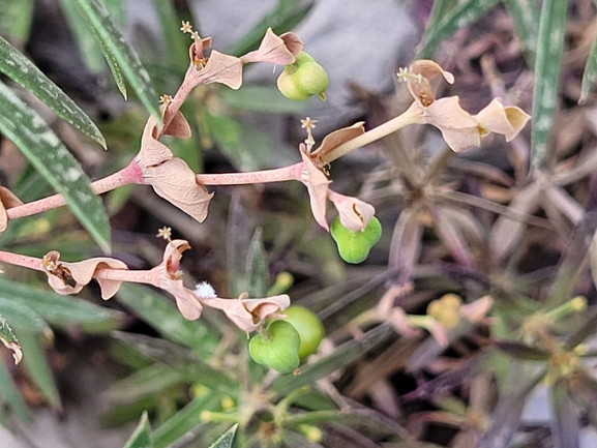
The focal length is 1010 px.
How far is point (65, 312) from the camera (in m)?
0.11
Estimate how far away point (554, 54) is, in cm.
10.3
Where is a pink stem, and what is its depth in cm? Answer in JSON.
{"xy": [252, 176], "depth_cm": 7.1}
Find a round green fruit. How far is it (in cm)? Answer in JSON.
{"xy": [276, 348], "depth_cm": 7.8}
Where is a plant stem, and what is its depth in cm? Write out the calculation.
Pixel: (95, 186)
Edges: (7, 215), (140, 171)
Size in the image = sqrt((140 - 7)**2 + (215 - 171)**2) = 140 px
Real size ~ 1.0 cm
Distance = focal length * real size / size in the image = 1010 * 1.0 / 140 = 7.2 cm
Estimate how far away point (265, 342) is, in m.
0.08
